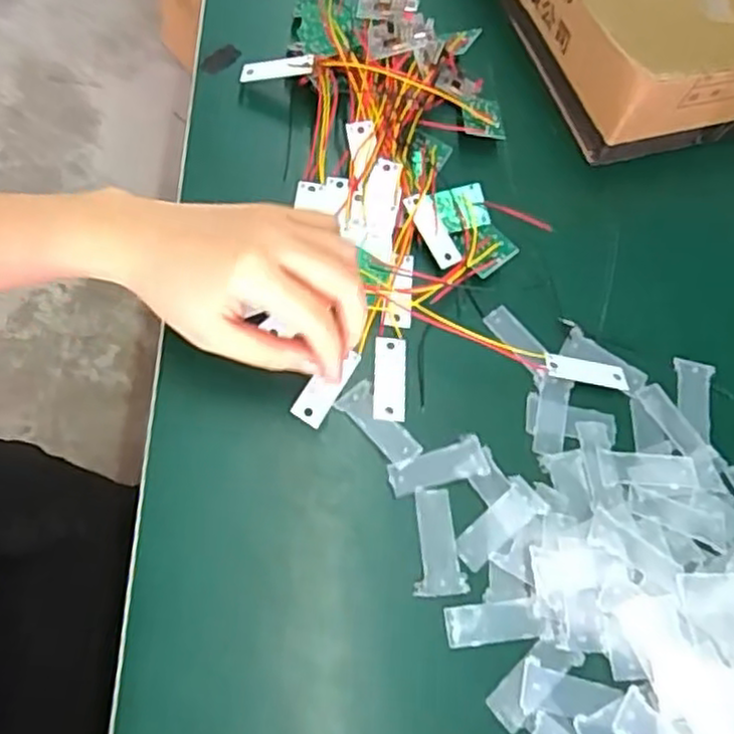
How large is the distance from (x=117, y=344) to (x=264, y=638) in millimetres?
909

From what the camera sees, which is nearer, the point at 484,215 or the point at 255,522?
the point at 255,522

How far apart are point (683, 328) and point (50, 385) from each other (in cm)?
95.8

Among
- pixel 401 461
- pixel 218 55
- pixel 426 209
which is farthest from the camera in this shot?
pixel 218 55

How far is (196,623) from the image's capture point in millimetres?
323

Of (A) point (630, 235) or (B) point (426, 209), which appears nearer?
(B) point (426, 209)

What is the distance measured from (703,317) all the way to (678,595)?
20.2 centimetres

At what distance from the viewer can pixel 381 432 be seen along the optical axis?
14.57 inches

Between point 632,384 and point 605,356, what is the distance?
0.02 m

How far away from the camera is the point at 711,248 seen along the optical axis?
0.48m

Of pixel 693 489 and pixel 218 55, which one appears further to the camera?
pixel 218 55

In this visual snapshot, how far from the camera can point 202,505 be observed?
0.34 metres

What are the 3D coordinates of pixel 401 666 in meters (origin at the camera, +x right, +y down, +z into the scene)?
(0.015, 0.131, 0.332)

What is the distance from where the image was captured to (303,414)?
1.209 feet

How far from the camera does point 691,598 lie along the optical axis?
0.34 metres

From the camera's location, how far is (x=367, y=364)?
0.38m

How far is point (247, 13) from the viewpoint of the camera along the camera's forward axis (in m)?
0.47

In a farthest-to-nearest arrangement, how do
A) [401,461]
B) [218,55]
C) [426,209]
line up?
[218,55]
[426,209]
[401,461]

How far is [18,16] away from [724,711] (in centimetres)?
164.2

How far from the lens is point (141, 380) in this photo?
1143mm

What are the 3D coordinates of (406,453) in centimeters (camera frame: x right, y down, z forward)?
(1.9, 4.2, 36.5)

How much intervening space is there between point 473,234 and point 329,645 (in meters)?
0.23

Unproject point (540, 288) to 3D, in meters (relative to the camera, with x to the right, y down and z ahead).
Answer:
(0.098, -0.046, 0.407)
